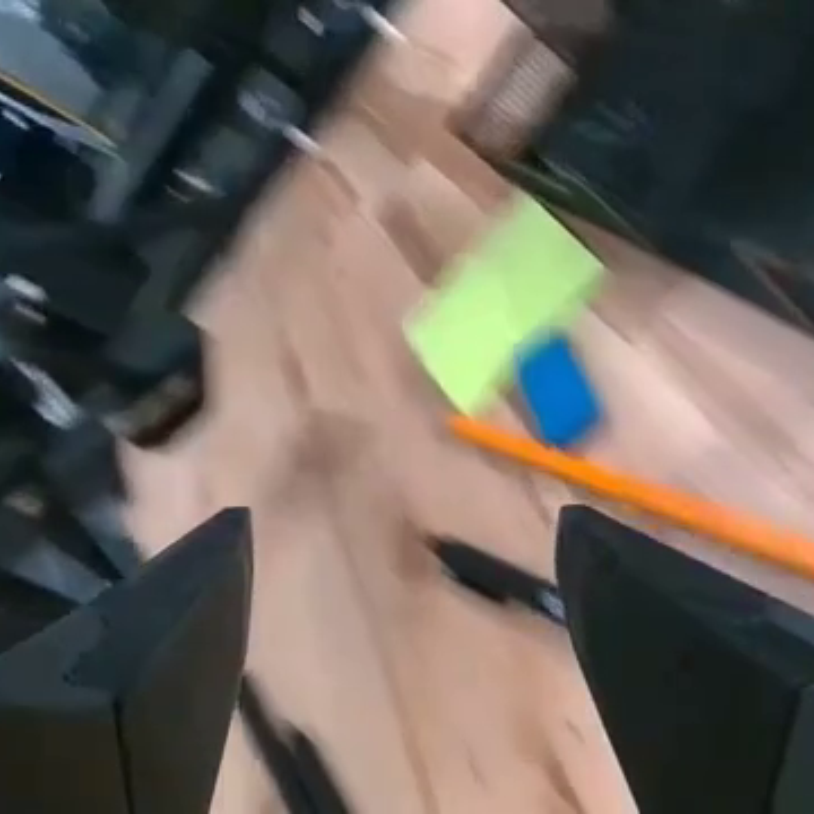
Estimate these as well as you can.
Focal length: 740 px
Along where the gripper points, the separation between its tips and the black pen at 475,568 is 0.111m.
To touch the orange pencil at 812,557, the robot must shift its gripper 0.093m right, 0.032m down and 0.045m forward.
To line the gripper up with the black pen at 475,568, it should move 0.032m right and 0.077m down.
From the fingertips, the distance to the small blue block comes to 0.152m.
